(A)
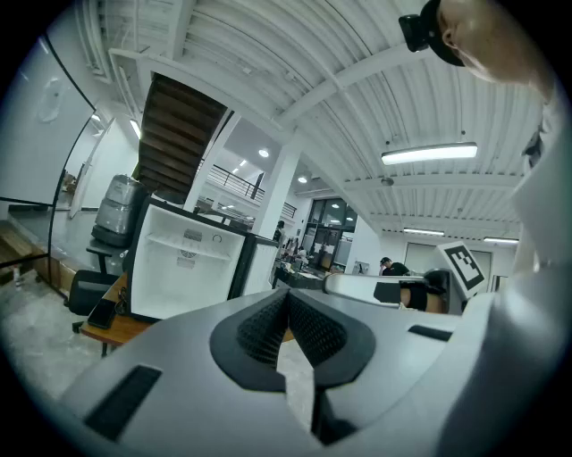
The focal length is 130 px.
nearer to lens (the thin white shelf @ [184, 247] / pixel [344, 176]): The thin white shelf @ [184, 247].
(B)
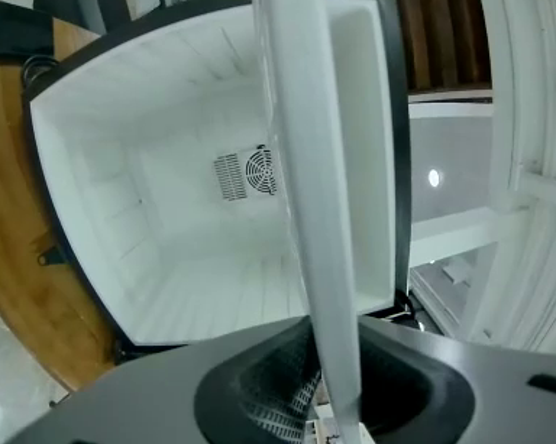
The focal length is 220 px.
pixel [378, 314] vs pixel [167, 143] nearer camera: Pixel [378, 314].
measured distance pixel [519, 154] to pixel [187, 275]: 6.2 ft.
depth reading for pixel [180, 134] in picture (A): 5.2 ft.
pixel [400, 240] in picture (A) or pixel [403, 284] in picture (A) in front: Pixel [403, 284] in picture (A).
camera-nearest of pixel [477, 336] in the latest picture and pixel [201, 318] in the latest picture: Pixel [201, 318] in the latest picture.
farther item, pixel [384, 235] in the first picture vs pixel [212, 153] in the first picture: Pixel [384, 235] in the first picture.
